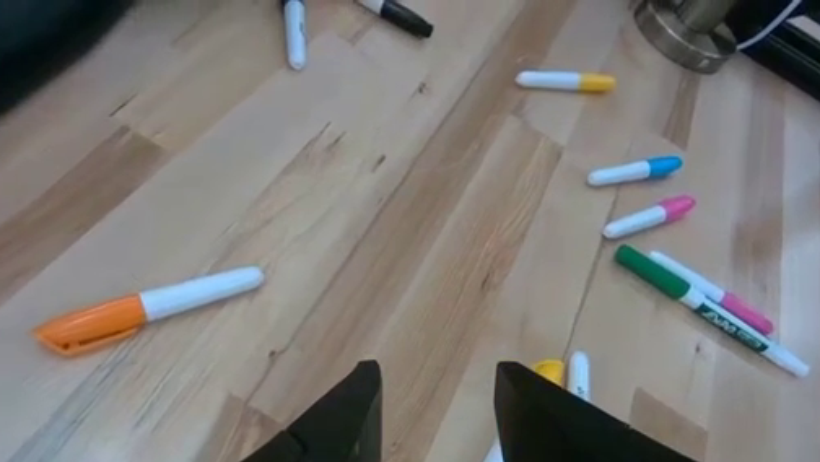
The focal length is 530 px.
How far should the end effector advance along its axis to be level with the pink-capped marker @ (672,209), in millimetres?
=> roughly 252 mm
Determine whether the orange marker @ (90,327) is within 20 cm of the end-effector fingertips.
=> yes
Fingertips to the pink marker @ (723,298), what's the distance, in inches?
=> roughly 11 in
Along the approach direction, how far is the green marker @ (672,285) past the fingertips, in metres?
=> roughly 0.20 m
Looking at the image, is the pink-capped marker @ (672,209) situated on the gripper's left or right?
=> right
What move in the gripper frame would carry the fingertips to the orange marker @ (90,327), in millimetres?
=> left by 128 mm, then down by 25 mm, then forward by 89 mm
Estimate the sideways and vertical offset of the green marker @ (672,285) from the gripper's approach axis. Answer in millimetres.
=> right by 155 mm, then down by 45 mm
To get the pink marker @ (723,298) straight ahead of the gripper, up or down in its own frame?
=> down
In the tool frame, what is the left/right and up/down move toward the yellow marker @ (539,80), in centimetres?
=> right by 9 cm, then up by 7 cm
